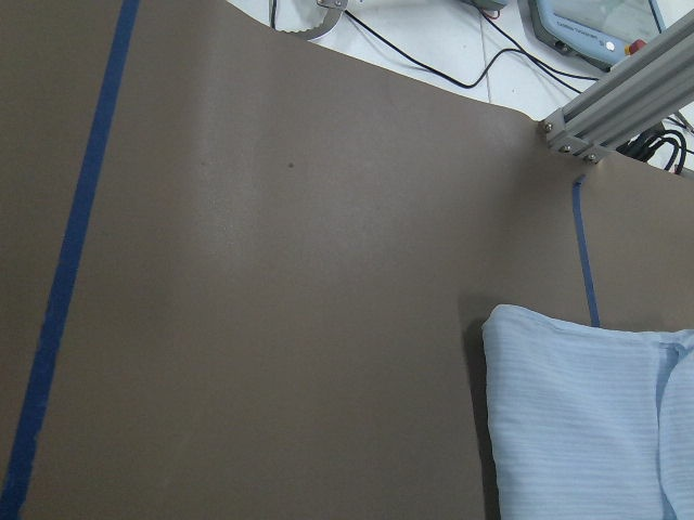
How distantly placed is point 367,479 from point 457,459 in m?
0.067

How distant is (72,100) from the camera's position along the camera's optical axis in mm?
302

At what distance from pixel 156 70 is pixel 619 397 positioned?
42.8 cm

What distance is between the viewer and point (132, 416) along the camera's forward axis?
260 millimetres

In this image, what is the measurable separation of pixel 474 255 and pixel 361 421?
0.163m

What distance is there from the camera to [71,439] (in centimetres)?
24.5

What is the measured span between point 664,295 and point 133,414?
1.547 feet

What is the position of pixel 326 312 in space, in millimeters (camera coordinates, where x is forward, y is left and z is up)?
(326, 13, -32)

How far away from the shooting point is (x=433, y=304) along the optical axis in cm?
36.4

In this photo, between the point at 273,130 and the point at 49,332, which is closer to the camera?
the point at 49,332

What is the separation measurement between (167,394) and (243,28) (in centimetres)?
26.8

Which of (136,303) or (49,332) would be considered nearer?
(49,332)

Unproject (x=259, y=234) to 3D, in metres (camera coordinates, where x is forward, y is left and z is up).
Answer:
(0.325, 0.057, 0.018)

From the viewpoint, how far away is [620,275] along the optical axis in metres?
0.464

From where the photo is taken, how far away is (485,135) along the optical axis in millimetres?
449

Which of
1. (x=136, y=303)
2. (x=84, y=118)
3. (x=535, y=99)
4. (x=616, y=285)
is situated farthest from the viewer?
(x=535, y=99)

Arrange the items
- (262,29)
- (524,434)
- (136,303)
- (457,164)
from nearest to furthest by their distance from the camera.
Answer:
(136,303) < (524,434) < (262,29) < (457,164)

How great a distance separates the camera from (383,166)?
0.388m

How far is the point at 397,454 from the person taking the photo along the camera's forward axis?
1.030 ft

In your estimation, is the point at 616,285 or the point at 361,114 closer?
the point at 361,114

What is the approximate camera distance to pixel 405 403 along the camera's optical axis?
0.328 m

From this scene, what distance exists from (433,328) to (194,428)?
17.2cm

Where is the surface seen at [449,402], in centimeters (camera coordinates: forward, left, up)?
(34.3, -6.9, -9.5)
